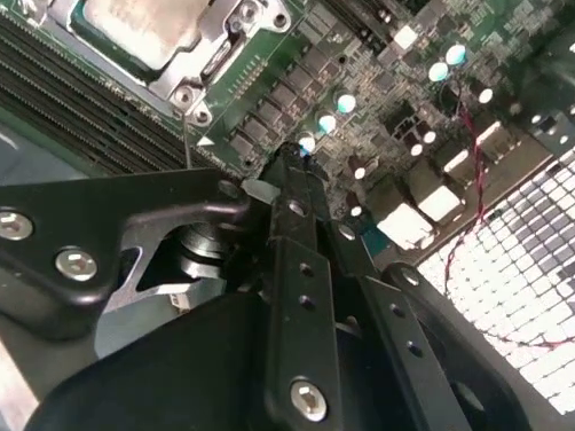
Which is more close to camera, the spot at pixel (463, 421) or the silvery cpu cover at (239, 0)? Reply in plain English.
Of the spot at pixel (463, 421) and the silvery cpu cover at (239, 0), the one in front from the camera's view is the spot at pixel (463, 421).
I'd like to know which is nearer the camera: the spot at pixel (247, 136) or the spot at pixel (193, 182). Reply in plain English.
The spot at pixel (247, 136) and the spot at pixel (193, 182) differ in depth, and the closer of them is the spot at pixel (193, 182).
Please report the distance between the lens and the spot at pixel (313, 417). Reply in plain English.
The z-distance from the camera to the spot at pixel (313, 417) is 6.2cm.
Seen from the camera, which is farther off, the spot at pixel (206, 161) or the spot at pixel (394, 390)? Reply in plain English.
Between the spot at pixel (206, 161) and the spot at pixel (394, 390), the greater distance from the camera belongs to the spot at pixel (206, 161).
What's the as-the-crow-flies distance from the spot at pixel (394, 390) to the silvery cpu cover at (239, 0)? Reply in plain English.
The distance of the spot at pixel (394, 390) from the silvery cpu cover at (239, 0) is about 15.7cm.
